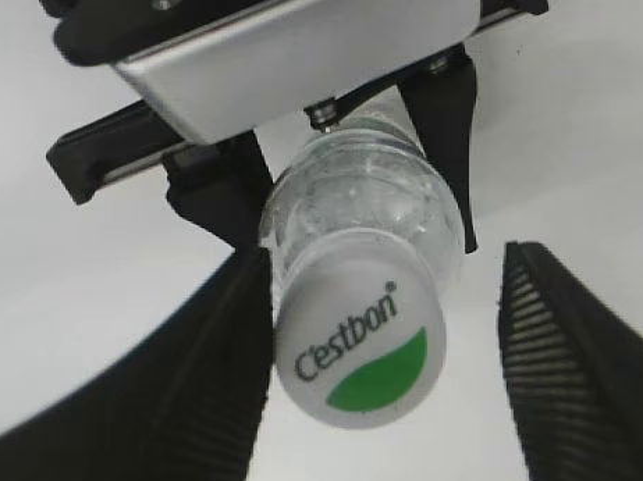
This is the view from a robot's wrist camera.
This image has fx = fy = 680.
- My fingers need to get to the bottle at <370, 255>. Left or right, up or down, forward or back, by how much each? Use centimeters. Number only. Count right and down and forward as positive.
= (-0.3, -0.9, 0.0)
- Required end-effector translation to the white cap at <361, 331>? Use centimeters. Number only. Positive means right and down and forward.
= (-0.5, 0.2, -0.8)
